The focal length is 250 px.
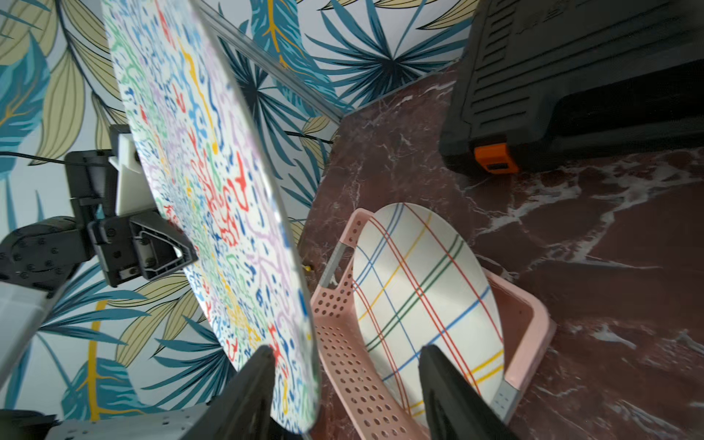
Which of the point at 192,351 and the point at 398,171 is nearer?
the point at 398,171

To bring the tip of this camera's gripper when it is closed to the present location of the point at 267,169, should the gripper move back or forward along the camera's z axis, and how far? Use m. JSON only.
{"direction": "back", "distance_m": 0.023}

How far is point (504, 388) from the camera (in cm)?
19.2

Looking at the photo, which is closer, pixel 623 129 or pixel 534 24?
pixel 623 129

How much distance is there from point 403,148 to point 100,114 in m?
0.67

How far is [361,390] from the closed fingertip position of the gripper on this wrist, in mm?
291

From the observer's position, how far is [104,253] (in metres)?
0.24

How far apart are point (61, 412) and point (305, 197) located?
2.384 feet

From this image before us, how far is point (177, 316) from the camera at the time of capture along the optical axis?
649 millimetres

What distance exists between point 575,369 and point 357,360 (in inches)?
10.45

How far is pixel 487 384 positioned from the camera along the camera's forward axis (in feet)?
0.74

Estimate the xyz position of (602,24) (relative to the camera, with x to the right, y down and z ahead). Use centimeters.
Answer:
(24.5, -17.0, 23.5)

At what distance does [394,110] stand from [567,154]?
16.05 inches

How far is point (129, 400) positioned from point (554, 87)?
979 mm

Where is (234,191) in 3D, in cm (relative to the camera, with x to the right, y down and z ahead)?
(-4.7, -1.0, 10.5)

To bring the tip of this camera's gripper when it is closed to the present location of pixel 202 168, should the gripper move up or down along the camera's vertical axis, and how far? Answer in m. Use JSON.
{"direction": "up", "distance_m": 0.074}

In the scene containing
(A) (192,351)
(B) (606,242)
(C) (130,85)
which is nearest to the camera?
(C) (130,85)

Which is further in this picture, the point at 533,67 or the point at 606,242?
the point at 533,67

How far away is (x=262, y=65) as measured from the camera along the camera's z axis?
730mm

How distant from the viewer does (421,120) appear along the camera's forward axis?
510 mm

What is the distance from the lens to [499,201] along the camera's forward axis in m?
0.33

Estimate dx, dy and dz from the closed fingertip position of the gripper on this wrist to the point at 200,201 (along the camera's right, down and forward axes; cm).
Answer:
(-9.1, -5.9, 5.8)

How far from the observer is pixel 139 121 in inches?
7.82

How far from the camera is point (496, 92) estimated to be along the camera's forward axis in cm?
29.9

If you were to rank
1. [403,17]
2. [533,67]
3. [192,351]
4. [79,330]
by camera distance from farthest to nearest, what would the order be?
[192,351], [79,330], [403,17], [533,67]

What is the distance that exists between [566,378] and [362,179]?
0.47 meters

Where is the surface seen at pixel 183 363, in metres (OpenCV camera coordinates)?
(-0.434, 0.368, 0.662)
